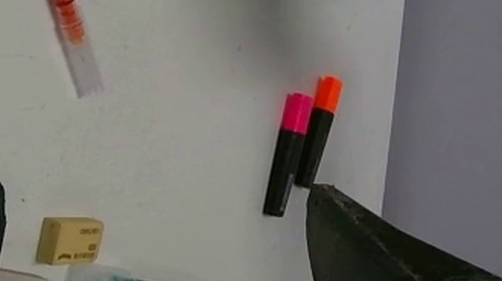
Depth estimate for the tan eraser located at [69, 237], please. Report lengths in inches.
11.6 inches

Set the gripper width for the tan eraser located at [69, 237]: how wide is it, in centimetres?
2.4 centimetres

